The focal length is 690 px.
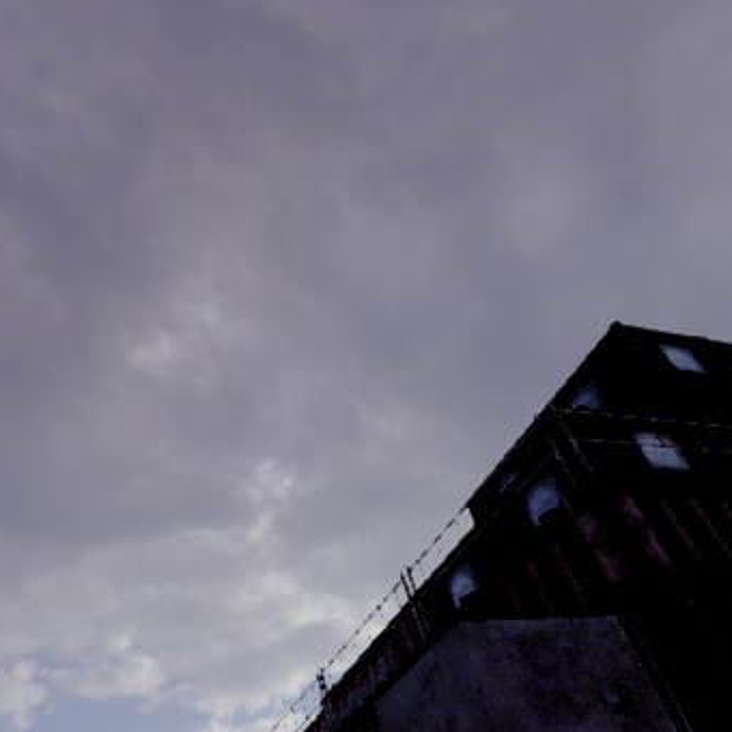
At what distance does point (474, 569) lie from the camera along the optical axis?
1334 cm

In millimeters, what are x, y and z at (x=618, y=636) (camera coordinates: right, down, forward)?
(790, 865, 2189)

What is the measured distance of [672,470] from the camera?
37.3 feet

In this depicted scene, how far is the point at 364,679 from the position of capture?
54.1 ft

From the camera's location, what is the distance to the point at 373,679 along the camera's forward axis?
1614 centimetres

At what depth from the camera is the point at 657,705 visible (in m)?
2.04

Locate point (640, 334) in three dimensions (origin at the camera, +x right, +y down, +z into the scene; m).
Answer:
(5.45, -0.52, 14.74)

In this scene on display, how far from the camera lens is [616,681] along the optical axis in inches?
80.6

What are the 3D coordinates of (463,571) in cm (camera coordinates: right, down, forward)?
(190, 416, 1365)

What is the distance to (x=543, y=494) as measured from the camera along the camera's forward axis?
473 inches

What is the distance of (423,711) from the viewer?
6.77 ft

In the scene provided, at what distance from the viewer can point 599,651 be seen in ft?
6.91
